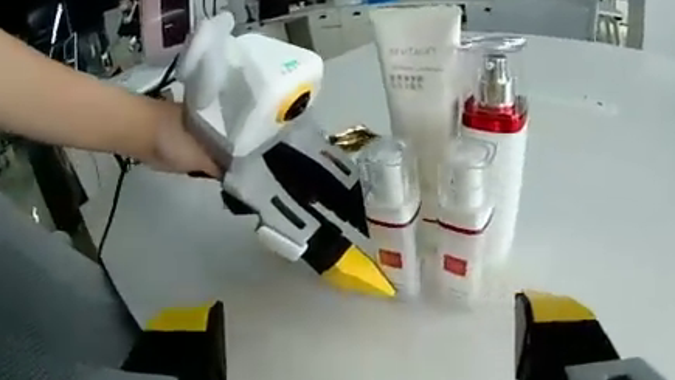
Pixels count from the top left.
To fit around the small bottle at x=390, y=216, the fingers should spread 0.029 metres.
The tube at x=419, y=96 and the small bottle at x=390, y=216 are 0.077 metres apart.
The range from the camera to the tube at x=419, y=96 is 0.201 metres.
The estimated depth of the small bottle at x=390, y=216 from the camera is 0.175 metres.
